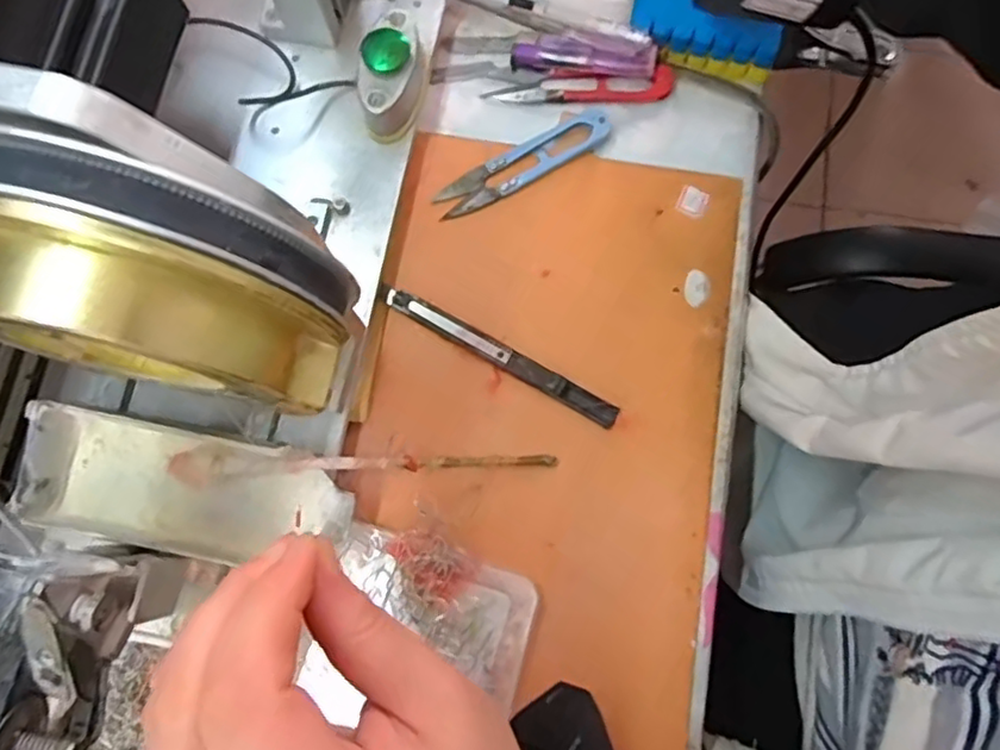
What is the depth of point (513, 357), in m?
0.346
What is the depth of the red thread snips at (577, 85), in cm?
37.9
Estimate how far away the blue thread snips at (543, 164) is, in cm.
36.7
